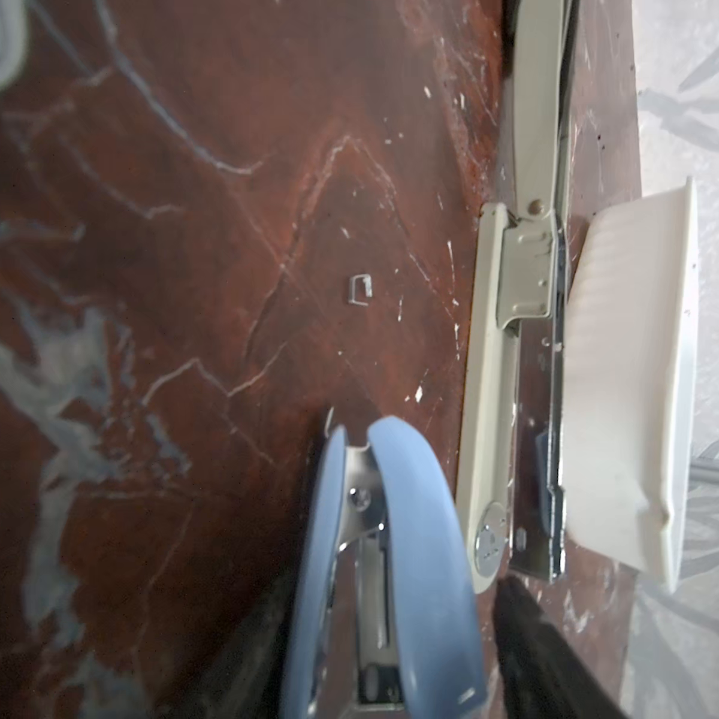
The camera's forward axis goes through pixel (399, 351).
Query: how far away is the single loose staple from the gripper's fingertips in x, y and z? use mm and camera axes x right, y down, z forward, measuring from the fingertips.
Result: (-7, -70, 22)
